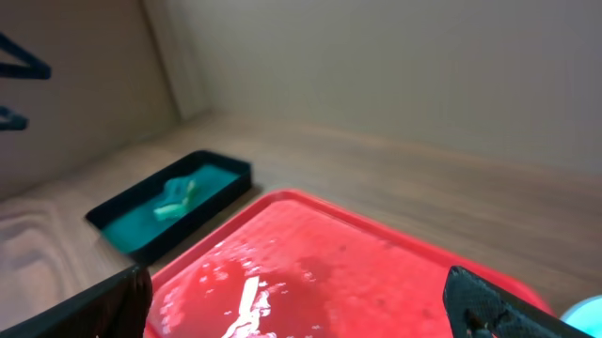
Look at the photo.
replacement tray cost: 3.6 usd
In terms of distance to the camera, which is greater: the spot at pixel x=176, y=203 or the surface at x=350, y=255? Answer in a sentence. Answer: The farther one is the spot at pixel x=176, y=203.
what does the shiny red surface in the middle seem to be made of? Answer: it looks like smooth, glossy plastic, though it's hard to be sure.
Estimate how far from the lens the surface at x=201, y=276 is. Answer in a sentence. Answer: It's roughly 41.9 cm from the lens.
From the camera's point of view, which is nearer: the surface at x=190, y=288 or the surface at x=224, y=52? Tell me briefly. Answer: Closer: the surface at x=190, y=288
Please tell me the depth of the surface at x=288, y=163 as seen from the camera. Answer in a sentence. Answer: The surface at x=288, y=163 sits about 65.5 cm away.
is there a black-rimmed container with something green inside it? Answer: yes, there is
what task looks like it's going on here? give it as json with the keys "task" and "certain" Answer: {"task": "possibly picking up or placing items around the red surface", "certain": false}
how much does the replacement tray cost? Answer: the replacement tray costs 3.6 usd.
